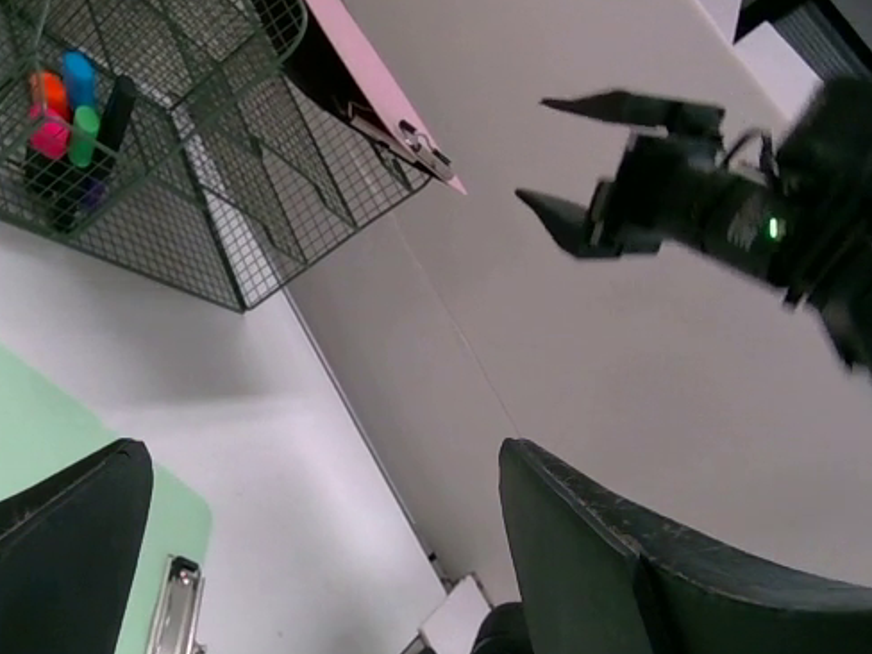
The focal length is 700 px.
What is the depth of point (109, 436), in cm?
45.2
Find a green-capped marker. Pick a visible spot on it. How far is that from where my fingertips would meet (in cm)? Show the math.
Where the fingertips would meet: pixel (322, 452), depth ≈ 14.9 cm
Green-capped marker: pixel (81, 150), depth ≈ 46.1 cm
Forward = object depth - fingertip depth = 46.1 - 14.9 = 31.2 cm
Right of the fingertips ≈ -17.2 cm
Down from the fingertips ≈ -16.5 cm
Straight-line distance = √(forward² + right² + down²) = √(31.2² + (-17.2)² + (-16.5)²) = 39.3 cm
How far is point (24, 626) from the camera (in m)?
0.092
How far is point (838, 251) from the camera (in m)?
0.393
